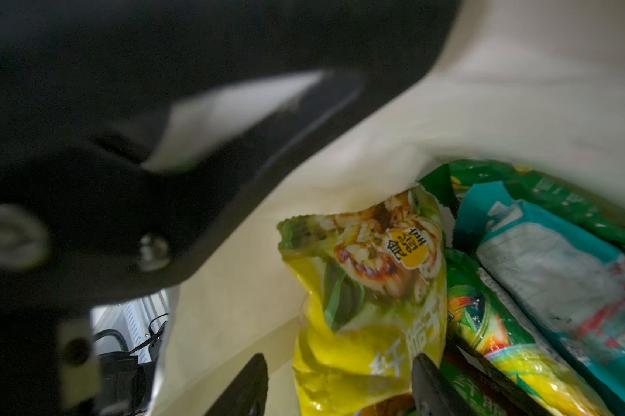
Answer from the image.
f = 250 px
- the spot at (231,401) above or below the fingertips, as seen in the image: below
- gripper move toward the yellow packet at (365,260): right 1.3 cm, up 2.4 cm, forward 3.0 cm
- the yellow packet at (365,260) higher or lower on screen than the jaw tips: higher
